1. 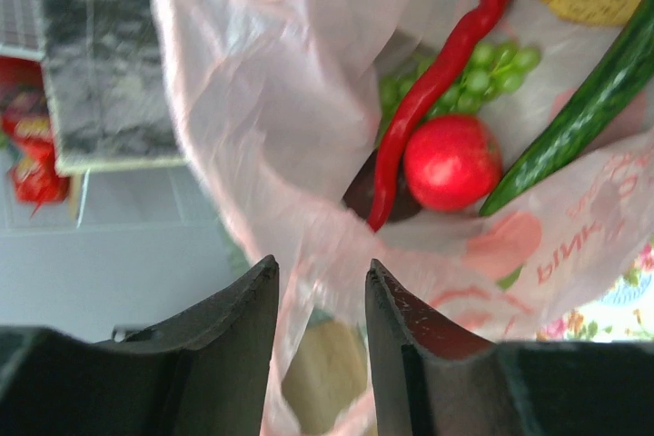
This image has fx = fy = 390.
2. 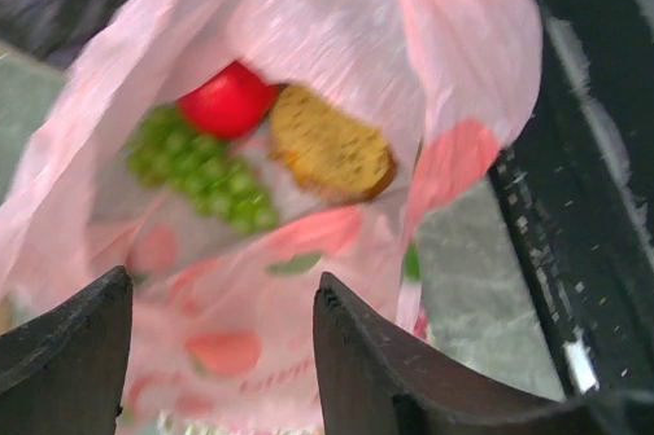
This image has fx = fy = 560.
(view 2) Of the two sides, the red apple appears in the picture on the left.
